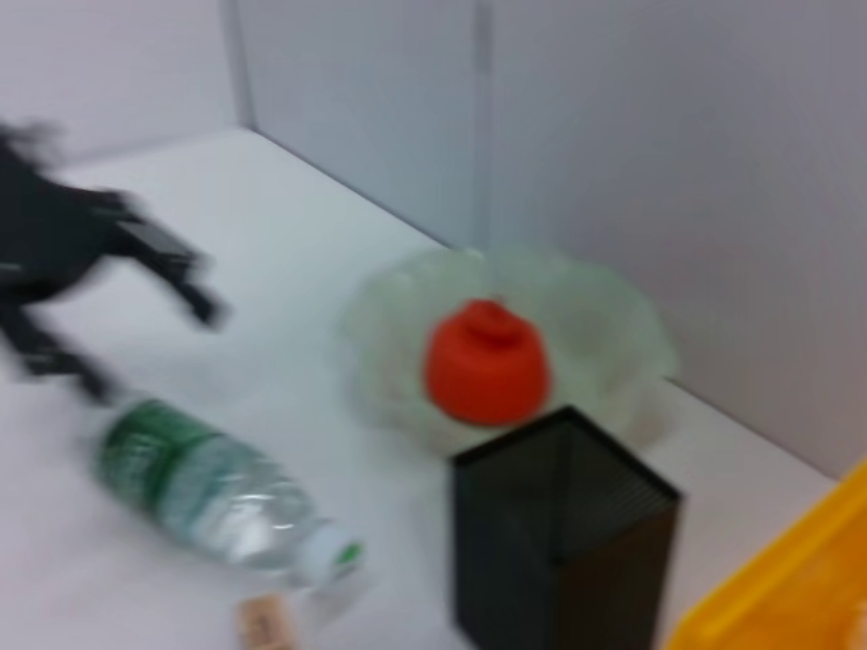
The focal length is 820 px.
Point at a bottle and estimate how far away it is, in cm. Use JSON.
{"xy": [218, 494], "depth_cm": 41.5}
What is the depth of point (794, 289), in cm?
47.4
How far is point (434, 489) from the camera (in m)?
0.49
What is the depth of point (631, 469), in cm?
36.0
